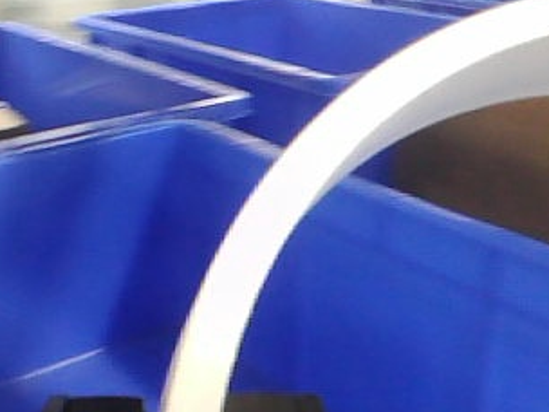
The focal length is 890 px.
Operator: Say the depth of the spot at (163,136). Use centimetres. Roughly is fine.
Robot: 61
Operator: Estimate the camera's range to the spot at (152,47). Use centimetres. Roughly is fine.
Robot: 93
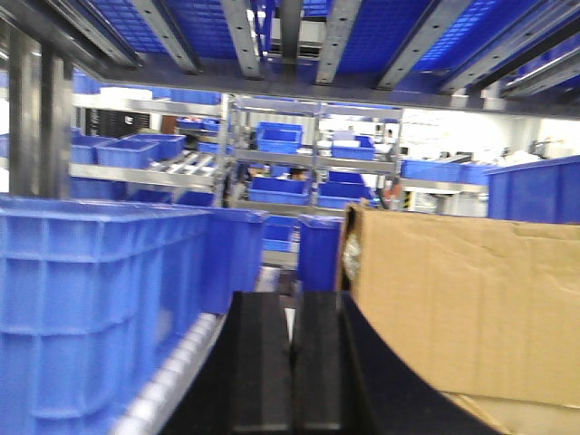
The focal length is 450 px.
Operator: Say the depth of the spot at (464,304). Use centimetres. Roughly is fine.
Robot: 40
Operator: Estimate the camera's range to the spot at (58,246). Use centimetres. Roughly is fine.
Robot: 29
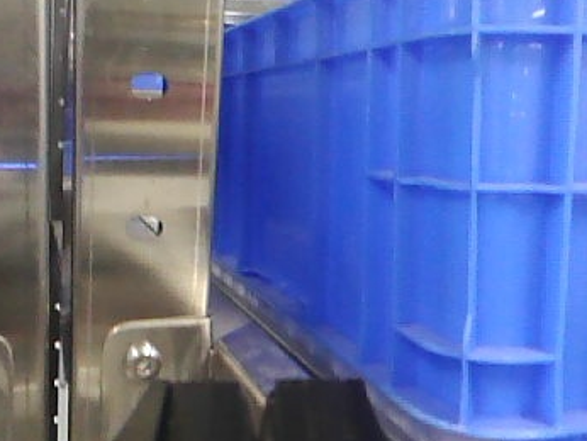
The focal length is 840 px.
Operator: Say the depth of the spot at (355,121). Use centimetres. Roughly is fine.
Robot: 35
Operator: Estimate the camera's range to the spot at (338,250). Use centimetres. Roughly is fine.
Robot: 37
